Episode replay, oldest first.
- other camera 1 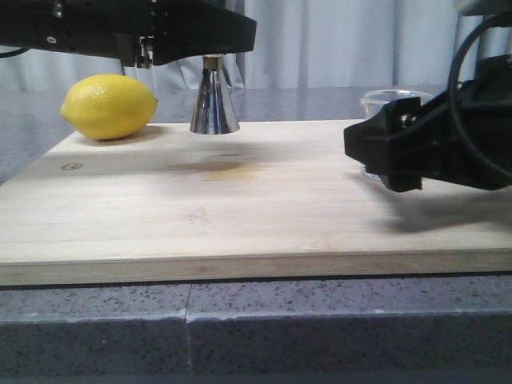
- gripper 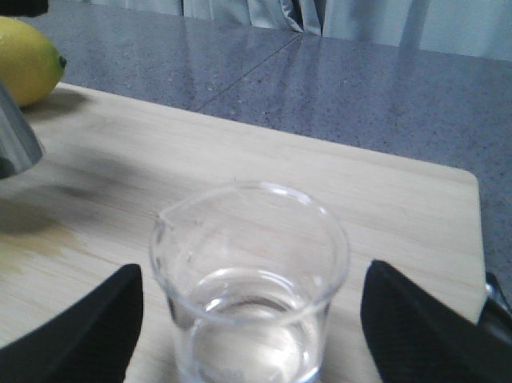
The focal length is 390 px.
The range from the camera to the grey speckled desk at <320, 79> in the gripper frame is 41 cm.
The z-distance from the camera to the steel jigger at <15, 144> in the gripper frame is 17 cm.
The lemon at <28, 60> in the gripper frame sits 26 cm from the camera.
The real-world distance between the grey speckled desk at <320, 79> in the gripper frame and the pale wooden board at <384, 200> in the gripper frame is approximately 23 cm.
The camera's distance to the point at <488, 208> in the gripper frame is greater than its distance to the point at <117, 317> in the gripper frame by 14 cm.
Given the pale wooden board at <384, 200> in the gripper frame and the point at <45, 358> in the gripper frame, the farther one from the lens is the pale wooden board at <384, 200> in the gripper frame.
